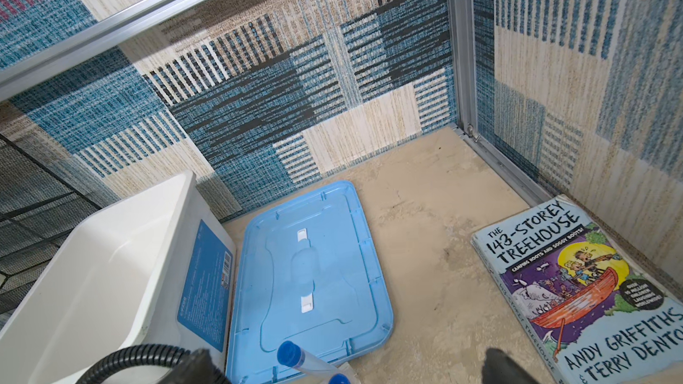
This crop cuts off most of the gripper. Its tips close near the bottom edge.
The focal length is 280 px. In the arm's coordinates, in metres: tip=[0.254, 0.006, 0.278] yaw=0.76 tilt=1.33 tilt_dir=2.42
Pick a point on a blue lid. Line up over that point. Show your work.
Blue lid: pixel (311, 297)
Where the gripper would land: below the image
Error right in the image ≈ -0.145 m
Error up in the image ≈ 0.205 m
Image right, in the arm's axes = (cos(yaw), sin(yaw)) = (cos(0.76), sin(0.76)) = (0.725, 0.689)
Image up, in the arm's axes = (-sin(yaw), cos(yaw)) = (-0.689, 0.725)
Move = error right × image right + error up × image up = -0.145 × (0.725, 0.689) + 0.205 × (-0.689, 0.725) = (-0.246, 0.049) m
Target = tip + move = (0.254, 0.006) + (-0.246, 0.049) = (0.008, 0.055) m
Length of the move = √((-0.246)² + 0.049²) = 0.251 m
Already lined up (within 0.02 m)? 0.251 ≥ 0.02, so no
